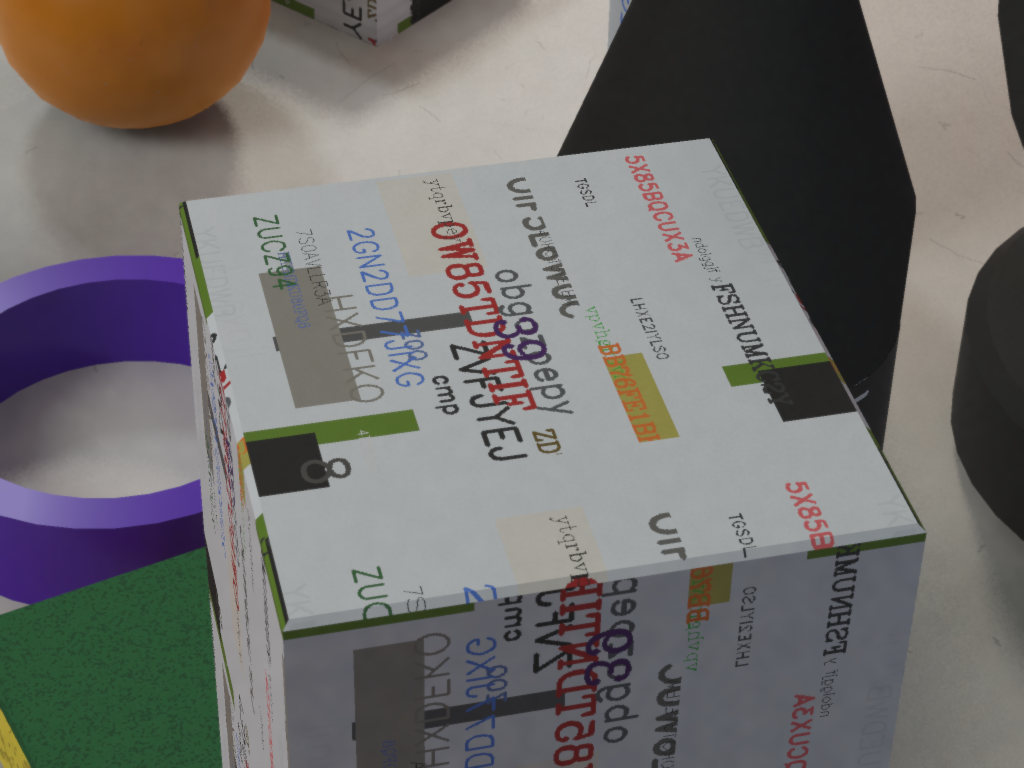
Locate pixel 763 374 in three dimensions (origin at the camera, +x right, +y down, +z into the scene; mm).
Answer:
(28, -1, 283)

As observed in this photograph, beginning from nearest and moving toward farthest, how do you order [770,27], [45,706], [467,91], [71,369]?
[770,27]
[45,706]
[71,369]
[467,91]

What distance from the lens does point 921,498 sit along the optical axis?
56.8cm

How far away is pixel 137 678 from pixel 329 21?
0.281 m

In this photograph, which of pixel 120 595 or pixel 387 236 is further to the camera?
pixel 120 595

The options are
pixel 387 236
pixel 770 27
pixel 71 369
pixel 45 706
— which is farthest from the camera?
pixel 71 369

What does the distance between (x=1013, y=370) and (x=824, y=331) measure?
0.516 ft

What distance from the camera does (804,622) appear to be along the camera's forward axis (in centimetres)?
26.9

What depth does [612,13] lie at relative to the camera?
0.600m

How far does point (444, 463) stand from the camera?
0.887 feet

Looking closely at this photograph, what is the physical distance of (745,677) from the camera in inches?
10.70

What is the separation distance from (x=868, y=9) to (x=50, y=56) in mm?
239

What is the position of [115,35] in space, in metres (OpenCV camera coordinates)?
(-0.098, -0.086, 0.631)

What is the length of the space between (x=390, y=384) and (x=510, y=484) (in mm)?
21

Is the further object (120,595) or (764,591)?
(120,595)

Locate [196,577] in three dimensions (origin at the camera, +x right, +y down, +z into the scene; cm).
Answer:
(-6.2, 3.8, 50.4)

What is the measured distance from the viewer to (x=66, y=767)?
464 mm

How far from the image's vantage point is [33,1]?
2.080 feet

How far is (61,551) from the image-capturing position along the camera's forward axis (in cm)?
52.5

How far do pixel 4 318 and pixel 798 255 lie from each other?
24.3cm

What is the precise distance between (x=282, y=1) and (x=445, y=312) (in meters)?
0.447

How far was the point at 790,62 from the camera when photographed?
0.383m

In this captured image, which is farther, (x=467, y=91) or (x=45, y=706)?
(x=467, y=91)
